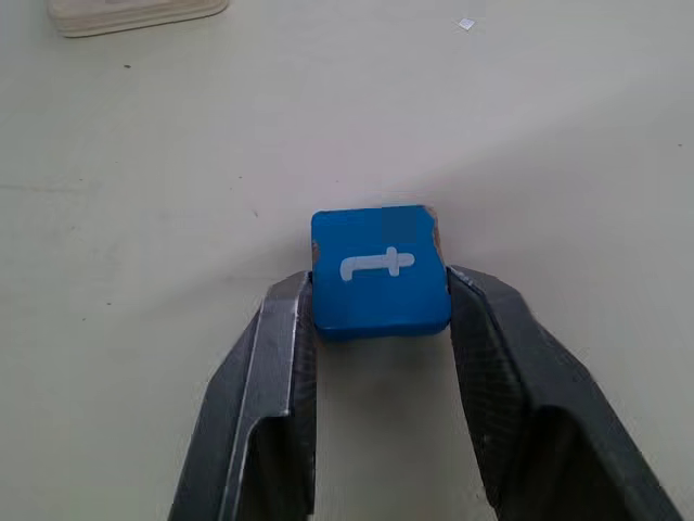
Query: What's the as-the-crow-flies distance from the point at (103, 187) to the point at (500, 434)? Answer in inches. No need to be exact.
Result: Approx. 5 in.
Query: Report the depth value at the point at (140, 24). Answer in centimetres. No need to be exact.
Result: Approx. 16 cm.
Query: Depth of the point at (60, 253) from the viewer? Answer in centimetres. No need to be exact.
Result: Approx. 12 cm.
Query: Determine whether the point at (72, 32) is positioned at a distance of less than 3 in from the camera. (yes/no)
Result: No.
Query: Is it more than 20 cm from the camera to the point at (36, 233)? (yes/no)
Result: No.
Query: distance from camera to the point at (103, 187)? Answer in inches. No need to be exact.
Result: Approx. 5 in.
